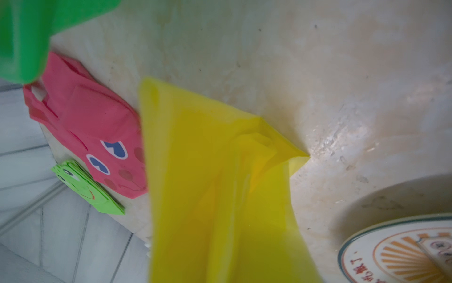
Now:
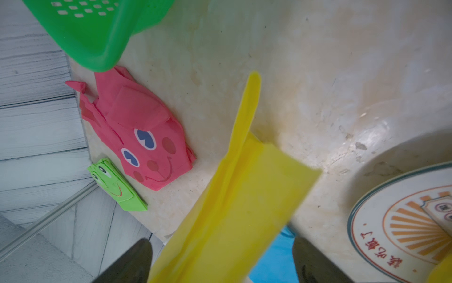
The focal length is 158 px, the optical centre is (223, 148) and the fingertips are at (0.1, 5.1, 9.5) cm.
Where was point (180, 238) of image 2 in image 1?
out of view
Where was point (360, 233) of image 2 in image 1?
[350, 260]
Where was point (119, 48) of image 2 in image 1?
[37, 53]
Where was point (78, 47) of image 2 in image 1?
out of view
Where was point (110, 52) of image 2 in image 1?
[22, 59]
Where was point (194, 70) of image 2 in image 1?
[168, 74]
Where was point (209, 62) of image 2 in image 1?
[187, 66]
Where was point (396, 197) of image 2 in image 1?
[392, 233]
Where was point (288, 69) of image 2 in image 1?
[286, 86]
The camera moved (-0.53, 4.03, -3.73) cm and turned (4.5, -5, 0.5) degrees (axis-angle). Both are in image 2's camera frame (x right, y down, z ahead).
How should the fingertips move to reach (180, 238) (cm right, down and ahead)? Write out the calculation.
Same point in image 1: out of view, so can't triangulate
Depth by eye ≈ 12.9 cm
Right of the camera ≈ -3.5 cm
Down from the camera ≈ 6.8 cm
From the fingertips = (right, down, depth) - fingertips = (-3.5, 6.8, 12.9) - (0.1, 5.1, 9.5) = (-3.6, 1.7, 3.4) cm
Between the fingers? no
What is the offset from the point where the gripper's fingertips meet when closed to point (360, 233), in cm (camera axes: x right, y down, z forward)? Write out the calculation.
Same point in image 1: (350, 260)
Lens distortion: small
Without the rotation = (350, 260) rotated by (-4.5, 5, -0.5) degrees = (385, 289)
Parallax in y = 289 - 233 = 56 px
Pixels from centre = 289 - 148 = 141 px
Depth = (focal length * move down - pixels from centre * move ahead) / parallax = (158 * 4.03 - 141 * (-3.73)) / 56 = (636.74 - (-525.93)) / 56 = 1162.67 / 56 = 20.8 cm
Right of the camera ≈ 18.1 cm
Down from the camera ≈ 10.3 cm
From the fingertips = (right, down, depth) - fingertips = (18.1, 10.3, 20.8) - (0.1, 5.1, 9.5) = (18.0, 5.2, 11.3) cm
Between the fingers? no
